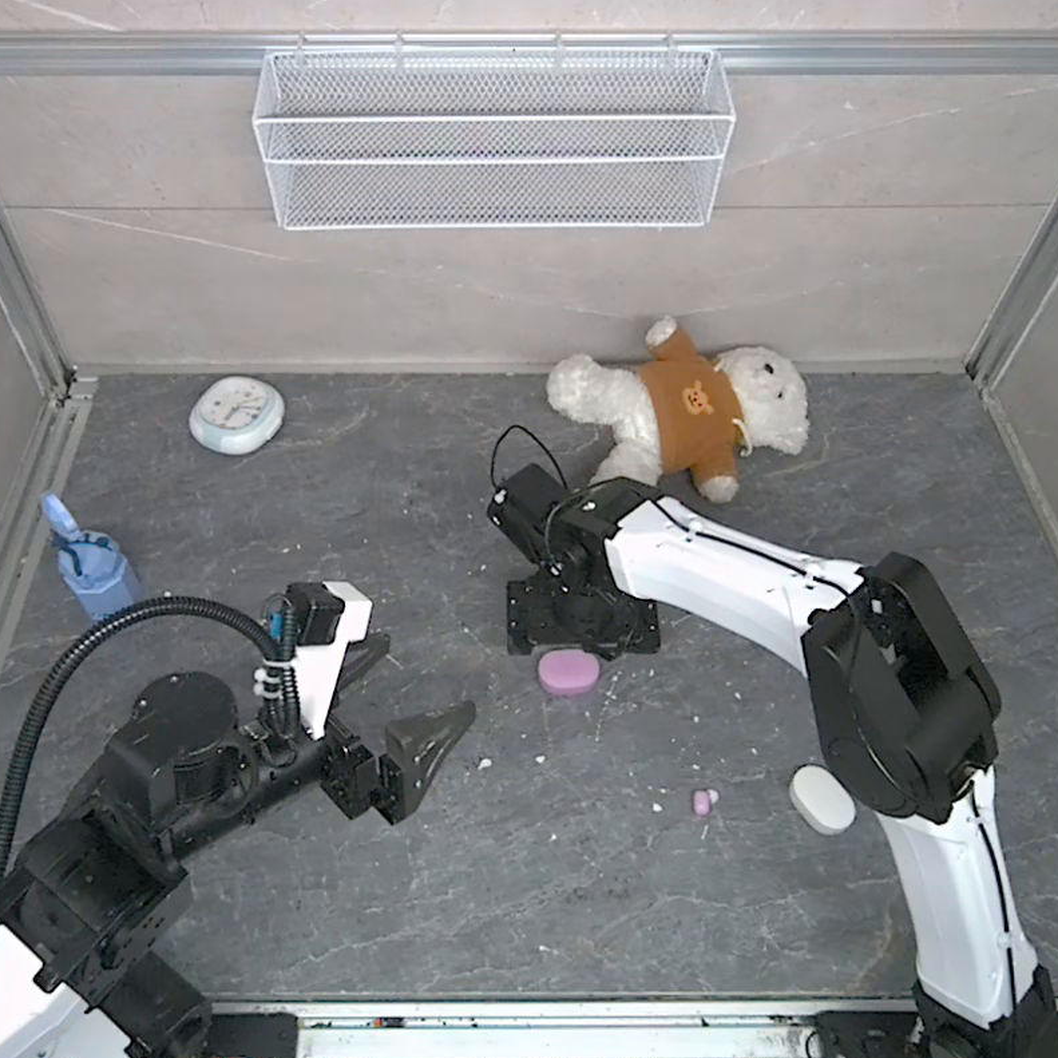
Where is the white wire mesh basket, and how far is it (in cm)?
(335, 114), 93.9 cm
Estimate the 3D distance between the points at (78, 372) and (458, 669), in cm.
66.5
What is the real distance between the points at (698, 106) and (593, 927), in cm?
75.3
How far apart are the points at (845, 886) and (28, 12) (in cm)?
108.3
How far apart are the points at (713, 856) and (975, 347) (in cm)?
76.4
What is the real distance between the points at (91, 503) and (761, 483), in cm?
76.7
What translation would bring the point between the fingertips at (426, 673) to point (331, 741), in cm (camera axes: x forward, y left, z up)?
-9.2, 5.4, -2.1
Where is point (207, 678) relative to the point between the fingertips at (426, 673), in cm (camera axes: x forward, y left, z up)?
-14.2, 11.6, 2.9
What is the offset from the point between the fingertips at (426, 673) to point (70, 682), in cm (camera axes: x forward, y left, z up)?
-20.0, 17.0, 4.0
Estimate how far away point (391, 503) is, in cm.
110.7
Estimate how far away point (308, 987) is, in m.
0.79
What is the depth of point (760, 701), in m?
0.95
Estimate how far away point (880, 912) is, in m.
0.82
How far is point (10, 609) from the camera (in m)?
1.04
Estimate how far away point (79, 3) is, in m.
0.92
